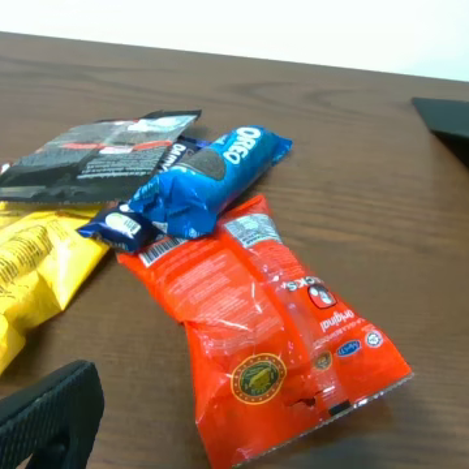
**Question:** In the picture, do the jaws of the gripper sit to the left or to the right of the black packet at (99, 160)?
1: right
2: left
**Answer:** 1

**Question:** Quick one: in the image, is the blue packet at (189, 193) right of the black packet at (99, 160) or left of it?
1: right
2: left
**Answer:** 1

